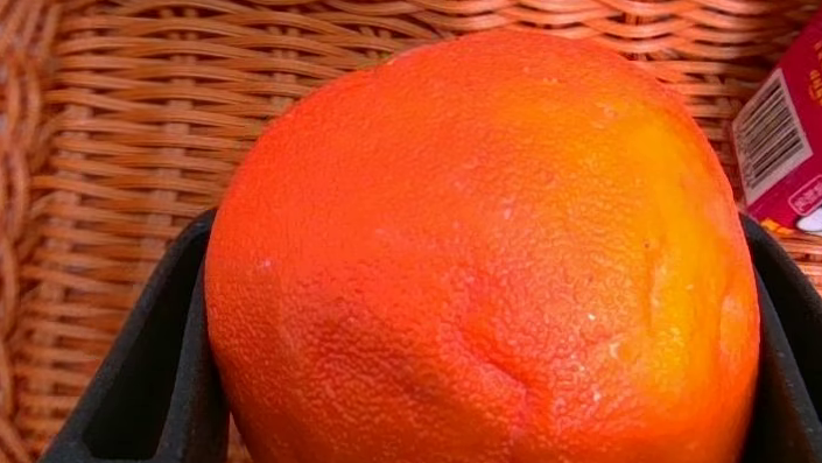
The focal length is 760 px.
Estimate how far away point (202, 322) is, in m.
0.096
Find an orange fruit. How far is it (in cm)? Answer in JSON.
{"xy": [479, 281], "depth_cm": 7.6}
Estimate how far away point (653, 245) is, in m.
0.078
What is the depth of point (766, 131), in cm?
16.7
